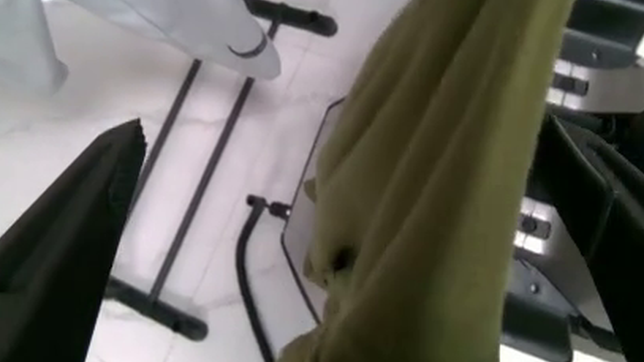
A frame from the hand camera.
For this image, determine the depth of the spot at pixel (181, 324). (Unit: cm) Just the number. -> 106.6
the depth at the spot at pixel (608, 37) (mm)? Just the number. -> 386
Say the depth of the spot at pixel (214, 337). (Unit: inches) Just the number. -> 42.2
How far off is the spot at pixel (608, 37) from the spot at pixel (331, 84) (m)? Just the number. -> 0.802
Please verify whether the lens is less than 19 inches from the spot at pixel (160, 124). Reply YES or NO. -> NO
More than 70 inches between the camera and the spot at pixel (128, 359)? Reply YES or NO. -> NO
